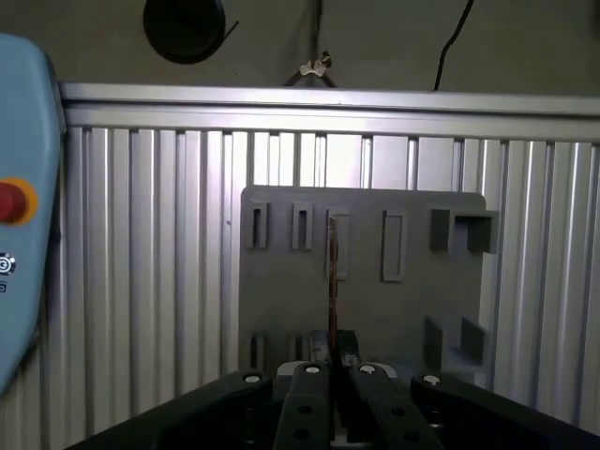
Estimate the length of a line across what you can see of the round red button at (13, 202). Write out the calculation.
Real span ≈ 2.7 cm
Endpoints: (13, 185), (13, 221)
Apparent span = 221 − 185 = 36 px
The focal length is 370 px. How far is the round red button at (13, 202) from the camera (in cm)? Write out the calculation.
Distance = focal length × real span ÷ apparent span = 370 × 2.7 ÷ 36 = 27.8 cm
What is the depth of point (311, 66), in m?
0.872
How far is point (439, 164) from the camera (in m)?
0.315
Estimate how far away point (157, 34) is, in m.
1.055
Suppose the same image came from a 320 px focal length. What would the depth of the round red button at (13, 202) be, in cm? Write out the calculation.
Distance = focal length × real span ÷ apparent span = 320 × 2.7 ÷ 36 = 24.0 cm
